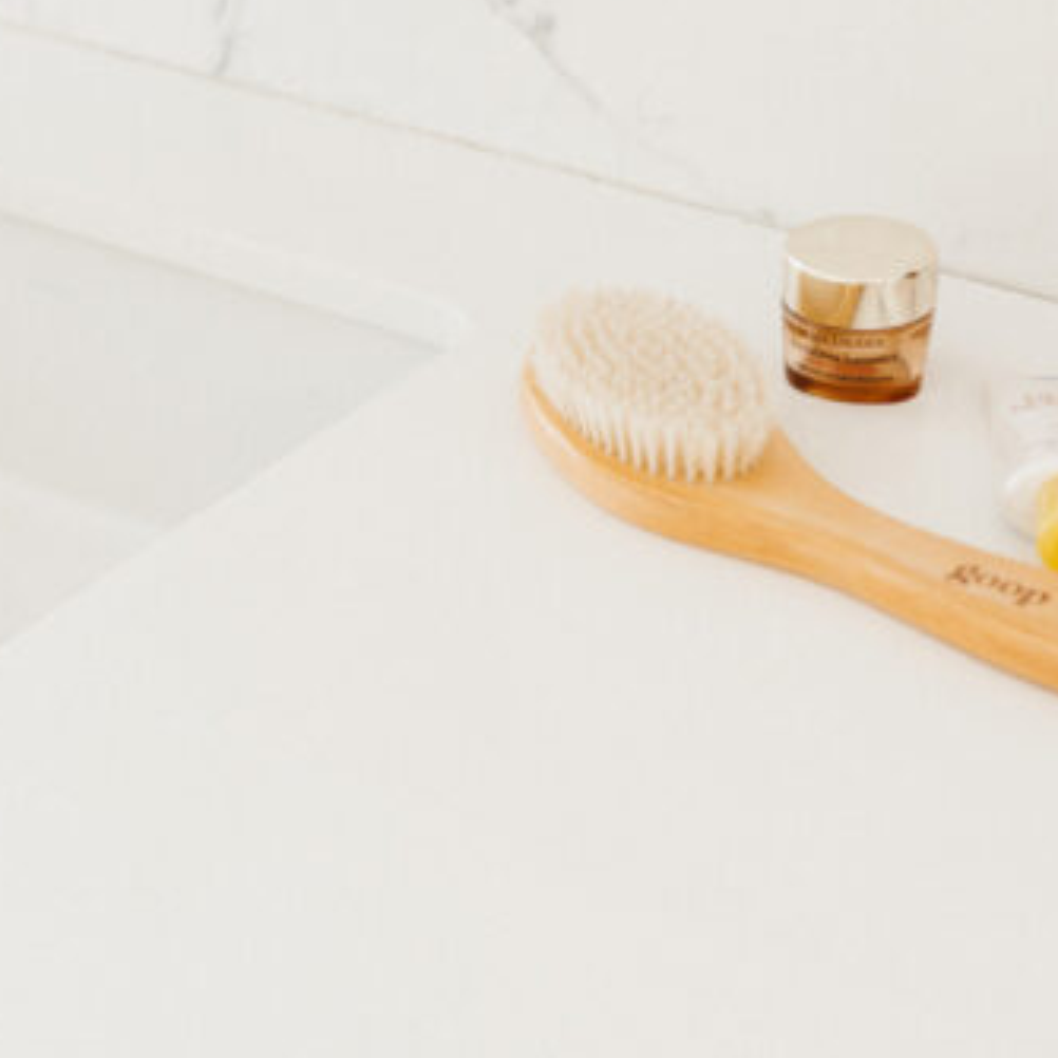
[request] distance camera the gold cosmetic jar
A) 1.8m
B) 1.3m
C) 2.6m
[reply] B
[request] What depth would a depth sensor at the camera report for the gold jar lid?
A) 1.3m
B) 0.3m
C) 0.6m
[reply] A
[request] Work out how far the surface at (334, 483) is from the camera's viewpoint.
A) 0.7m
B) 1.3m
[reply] B
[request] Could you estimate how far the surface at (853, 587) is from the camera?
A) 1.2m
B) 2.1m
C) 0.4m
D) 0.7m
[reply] A
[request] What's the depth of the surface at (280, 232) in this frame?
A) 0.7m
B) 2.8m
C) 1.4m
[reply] C
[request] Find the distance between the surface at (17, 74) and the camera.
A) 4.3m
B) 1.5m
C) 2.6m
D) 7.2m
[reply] B
